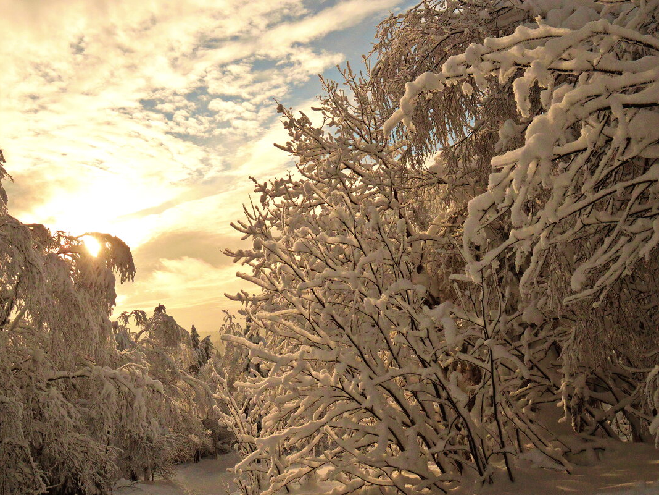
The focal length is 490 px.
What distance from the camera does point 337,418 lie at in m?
4.80

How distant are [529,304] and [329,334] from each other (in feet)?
6.30

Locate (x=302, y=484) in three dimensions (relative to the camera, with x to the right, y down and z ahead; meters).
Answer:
(-0.29, 2.52, 5.25)

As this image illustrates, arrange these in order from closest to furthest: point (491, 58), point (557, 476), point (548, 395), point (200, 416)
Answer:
point (491, 58) < point (557, 476) < point (548, 395) < point (200, 416)

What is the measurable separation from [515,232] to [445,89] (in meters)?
3.03

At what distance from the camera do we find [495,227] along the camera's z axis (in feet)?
18.3

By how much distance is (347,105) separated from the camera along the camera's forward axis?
6.80 meters

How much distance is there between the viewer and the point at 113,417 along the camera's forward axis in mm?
10206

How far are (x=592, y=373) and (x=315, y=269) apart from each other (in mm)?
3078

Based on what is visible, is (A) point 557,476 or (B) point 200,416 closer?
(A) point 557,476

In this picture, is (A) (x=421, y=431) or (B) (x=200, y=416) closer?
(A) (x=421, y=431)

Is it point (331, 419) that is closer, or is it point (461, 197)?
point (331, 419)

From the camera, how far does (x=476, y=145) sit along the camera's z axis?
565 centimetres

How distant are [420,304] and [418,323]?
0.88 ft

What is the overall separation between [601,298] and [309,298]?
2.33m

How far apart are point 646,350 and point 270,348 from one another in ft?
13.3

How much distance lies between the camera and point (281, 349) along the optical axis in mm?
5839

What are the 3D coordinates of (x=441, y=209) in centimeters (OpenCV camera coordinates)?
(173, -58, 764)

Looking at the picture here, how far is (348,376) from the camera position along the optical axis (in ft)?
14.2

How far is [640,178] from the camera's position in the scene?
271 centimetres

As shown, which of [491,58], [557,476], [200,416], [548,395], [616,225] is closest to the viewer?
[491,58]

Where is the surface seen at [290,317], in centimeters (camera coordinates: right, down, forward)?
(-41, 74, 522)

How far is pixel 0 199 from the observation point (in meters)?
10.7
